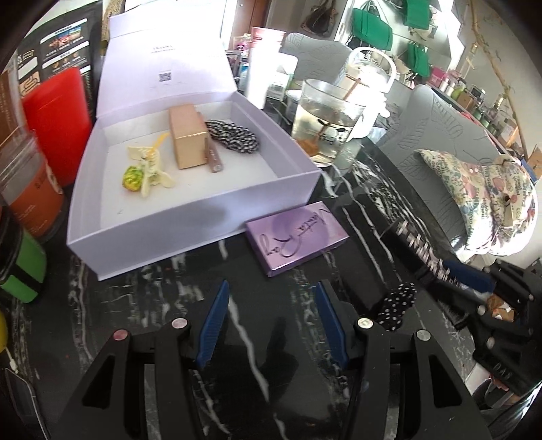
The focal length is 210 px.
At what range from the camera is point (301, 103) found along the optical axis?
0.222 m

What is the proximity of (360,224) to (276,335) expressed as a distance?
16.2 cm

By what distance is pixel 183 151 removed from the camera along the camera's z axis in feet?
0.673

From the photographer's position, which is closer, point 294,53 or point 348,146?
point 348,146

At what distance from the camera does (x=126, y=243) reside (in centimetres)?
12.7

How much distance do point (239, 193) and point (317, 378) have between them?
15.9 cm

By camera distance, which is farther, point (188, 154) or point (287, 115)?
point (287, 115)

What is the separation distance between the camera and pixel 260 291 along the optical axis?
16.7 centimetres

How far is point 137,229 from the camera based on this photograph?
0.406 ft

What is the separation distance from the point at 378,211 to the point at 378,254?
0.242 feet

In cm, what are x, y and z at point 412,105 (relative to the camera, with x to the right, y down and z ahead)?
(41.2, -35.9, 41.4)

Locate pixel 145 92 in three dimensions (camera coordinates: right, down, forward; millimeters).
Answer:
(-182, -199, 213)

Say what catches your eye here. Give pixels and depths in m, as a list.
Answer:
- counter (244,271): 0.174 m

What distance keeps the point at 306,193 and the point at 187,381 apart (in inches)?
7.14

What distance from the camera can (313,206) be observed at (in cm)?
21.1

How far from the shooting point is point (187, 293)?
153 mm

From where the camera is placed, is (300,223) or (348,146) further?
(348,146)

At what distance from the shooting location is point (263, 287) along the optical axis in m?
0.169
